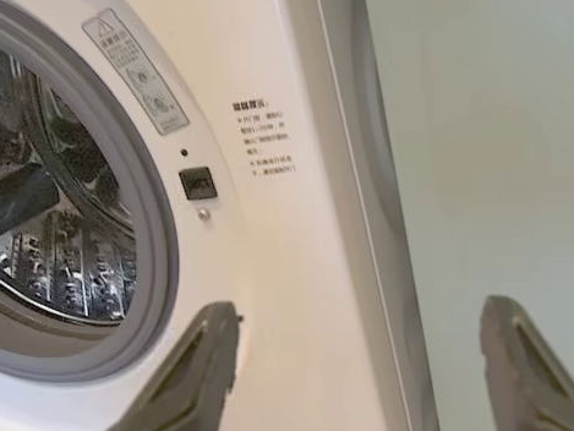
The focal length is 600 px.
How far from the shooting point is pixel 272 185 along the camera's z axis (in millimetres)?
367

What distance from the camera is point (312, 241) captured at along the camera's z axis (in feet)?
1.23

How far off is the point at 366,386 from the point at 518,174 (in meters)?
0.19

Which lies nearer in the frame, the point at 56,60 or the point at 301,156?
the point at 301,156

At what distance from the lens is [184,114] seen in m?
0.39

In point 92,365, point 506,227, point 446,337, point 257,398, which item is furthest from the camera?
point 92,365

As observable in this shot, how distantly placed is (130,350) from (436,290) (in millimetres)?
265

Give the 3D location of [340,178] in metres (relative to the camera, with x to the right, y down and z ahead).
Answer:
(0.033, -0.022, 0.357)

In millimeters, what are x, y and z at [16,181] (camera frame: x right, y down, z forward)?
(-315, -38, 736)

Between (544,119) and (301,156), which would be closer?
(544,119)

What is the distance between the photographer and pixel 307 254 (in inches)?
15.01

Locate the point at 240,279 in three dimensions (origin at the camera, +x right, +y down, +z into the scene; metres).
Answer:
(-0.032, 0.046, 0.427)

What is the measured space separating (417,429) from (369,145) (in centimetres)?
22.3

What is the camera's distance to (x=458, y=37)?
0.30 meters

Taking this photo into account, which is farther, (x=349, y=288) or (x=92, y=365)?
(x=92, y=365)

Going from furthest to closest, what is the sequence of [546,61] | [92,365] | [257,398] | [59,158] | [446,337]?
[59,158] → [92,365] → [257,398] → [446,337] → [546,61]

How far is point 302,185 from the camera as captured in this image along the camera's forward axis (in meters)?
0.36

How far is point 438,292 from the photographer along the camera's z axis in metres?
0.37

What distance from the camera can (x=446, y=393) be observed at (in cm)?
40.3

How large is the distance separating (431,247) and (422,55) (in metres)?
0.12

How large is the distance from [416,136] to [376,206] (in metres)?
0.06

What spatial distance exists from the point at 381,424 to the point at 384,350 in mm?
63

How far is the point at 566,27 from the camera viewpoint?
11.15 inches
